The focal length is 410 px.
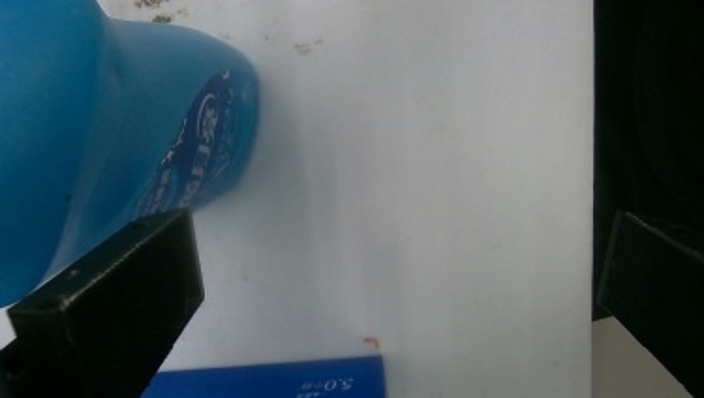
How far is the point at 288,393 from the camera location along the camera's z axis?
0.238 metres

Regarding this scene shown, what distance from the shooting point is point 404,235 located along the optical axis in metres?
0.249

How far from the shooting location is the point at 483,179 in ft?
0.790

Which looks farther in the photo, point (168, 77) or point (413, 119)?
point (413, 119)

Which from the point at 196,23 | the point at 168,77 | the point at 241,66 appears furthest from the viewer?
the point at 196,23

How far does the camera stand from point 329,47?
22.8 cm

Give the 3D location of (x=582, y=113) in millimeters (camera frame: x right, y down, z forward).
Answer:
(132, -49, 231)

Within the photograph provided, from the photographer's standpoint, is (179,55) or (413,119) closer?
(179,55)

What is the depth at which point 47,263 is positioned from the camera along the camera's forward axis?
0.268 feet

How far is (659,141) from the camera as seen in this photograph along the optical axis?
232 mm

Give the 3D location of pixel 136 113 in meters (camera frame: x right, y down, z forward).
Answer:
(-0.060, -0.024, 0.115)

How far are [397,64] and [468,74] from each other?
0.132 ft

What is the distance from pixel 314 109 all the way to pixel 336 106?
1.3 cm

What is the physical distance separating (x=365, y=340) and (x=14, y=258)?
21.0cm

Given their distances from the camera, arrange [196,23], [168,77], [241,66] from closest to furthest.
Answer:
[168,77]
[241,66]
[196,23]

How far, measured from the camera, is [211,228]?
0.828 feet

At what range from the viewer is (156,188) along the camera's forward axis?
123mm

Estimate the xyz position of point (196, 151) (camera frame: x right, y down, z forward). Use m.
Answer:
(-0.060, -0.019, 0.159)

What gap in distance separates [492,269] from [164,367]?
226mm

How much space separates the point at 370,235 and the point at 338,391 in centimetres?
9.3

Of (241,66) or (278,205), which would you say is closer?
(241,66)

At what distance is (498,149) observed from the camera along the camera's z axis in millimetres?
237

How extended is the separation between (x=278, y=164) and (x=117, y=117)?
139mm
